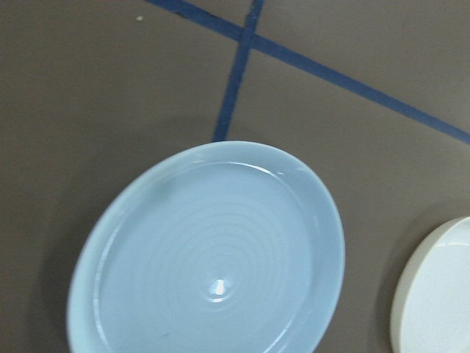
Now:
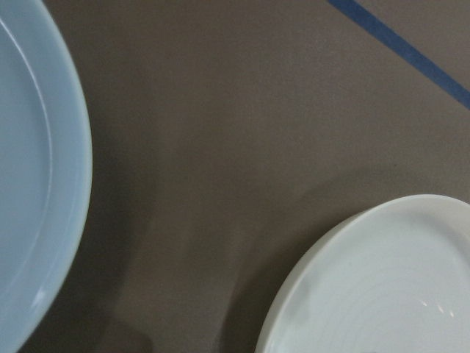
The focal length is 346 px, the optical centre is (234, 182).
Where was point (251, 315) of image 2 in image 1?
[392, 291]
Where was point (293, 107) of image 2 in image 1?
[402, 183]
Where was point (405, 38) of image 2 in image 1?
[451, 125]
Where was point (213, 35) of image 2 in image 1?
[366, 160]
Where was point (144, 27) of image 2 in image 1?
[339, 167]
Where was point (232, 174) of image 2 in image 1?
[379, 226]
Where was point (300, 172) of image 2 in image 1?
[407, 215]
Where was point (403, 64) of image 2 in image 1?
[451, 140]
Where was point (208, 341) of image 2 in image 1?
[376, 306]
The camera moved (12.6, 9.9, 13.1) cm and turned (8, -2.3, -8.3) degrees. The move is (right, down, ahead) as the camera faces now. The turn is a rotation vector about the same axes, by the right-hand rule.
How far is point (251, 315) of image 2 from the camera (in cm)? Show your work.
In image 1: (392, 291)
Lens distortion: small
With the camera's turn undone = (392, 291) rotated by (-8, 2.3, 8.3) degrees = (397, 375)
Disparity in x = 397 − 251 = 146 px
Pixels from centre = 397 − 234 = 163 px
Depth = (focal length × move right − pixels from centre × move ahead) / disparity = (346 × 12.6 − 163 × 13.1) / 146 = (4359.6 − 2135.3) / 146 = 2224.3 / 146 = 15.2 cm
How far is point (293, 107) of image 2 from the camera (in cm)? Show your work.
In image 1: (402, 183)
Lens distortion: small
With the camera's turn undone = (402, 183) rotated by (-8, 2.3, 8.3) degrees = (417, 258)
Disparity in y = 258 − 107 = 151 px
Pixels from centre = 258 − 182 = 76 px
Depth = (focal length × move down − pixels from centre × move ahead) / disparity = (346 × 9.9 − 76 × 13.1) / 151 = (3425.4 − 995.6) / 151 = 2429.8 / 151 = 16.1 cm
